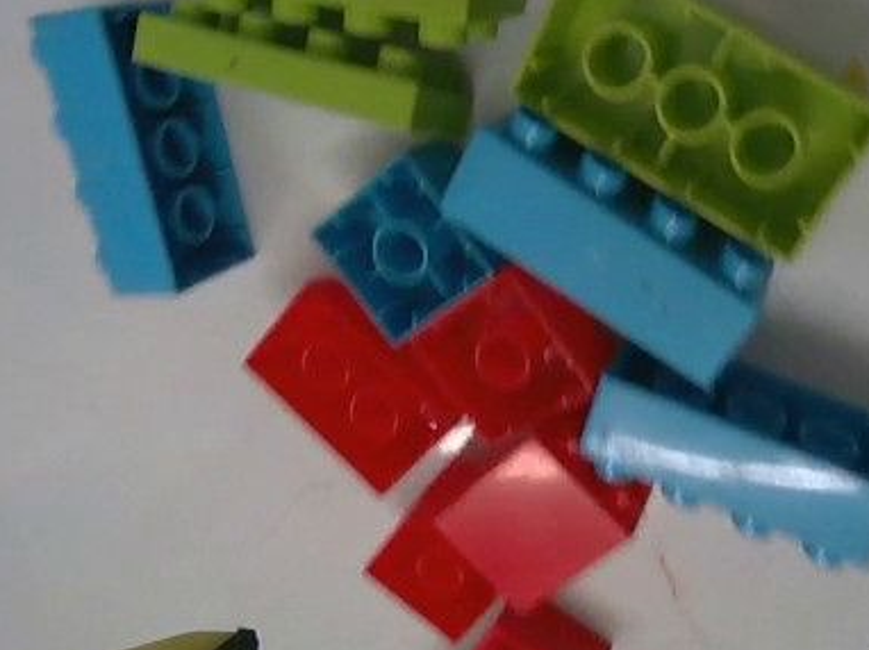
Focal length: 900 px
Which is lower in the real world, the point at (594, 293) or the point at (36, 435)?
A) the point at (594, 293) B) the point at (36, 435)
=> B)
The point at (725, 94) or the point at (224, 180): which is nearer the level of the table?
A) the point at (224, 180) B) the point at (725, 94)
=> A)
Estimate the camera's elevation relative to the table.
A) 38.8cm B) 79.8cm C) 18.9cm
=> C)
